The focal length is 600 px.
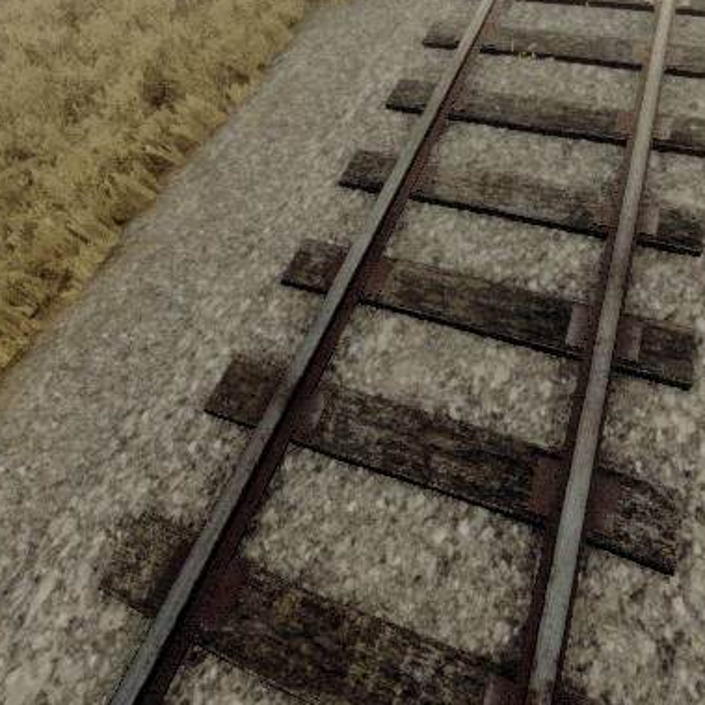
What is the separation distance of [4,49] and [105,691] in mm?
7459

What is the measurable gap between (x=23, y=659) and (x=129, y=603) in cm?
53

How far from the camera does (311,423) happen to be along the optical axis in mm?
3331

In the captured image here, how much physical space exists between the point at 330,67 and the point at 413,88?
1130mm

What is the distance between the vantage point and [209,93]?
565 cm

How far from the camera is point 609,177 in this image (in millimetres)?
4136

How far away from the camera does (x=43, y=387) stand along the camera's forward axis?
3.96 meters

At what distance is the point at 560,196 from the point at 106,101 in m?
4.34

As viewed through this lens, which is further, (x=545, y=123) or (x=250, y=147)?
(x=250, y=147)

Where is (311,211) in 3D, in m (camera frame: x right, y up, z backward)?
(-0.30, 1.06, -4.31)

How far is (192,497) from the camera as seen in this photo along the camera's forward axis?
326 centimetres

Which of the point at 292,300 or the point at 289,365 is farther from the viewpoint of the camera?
the point at 292,300

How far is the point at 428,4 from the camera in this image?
5716 millimetres

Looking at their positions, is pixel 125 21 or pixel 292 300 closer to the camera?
pixel 292 300

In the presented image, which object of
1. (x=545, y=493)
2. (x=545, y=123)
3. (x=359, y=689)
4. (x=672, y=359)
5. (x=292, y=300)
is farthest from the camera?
(x=545, y=123)

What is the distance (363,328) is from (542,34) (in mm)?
3494

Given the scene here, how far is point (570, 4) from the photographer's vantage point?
5.40 metres

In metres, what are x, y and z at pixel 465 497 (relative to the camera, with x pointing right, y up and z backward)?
(0.57, -0.70, -3.03)

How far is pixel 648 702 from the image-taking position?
8.43 ft

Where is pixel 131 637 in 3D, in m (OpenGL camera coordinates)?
(-1.02, -1.30, -2.95)

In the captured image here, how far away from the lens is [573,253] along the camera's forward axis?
12.5 ft

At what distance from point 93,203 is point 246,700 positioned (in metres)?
4.04

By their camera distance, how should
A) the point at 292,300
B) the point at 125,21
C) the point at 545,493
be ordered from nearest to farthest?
the point at 545,493 < the point at 292,300 < the point at 125,21
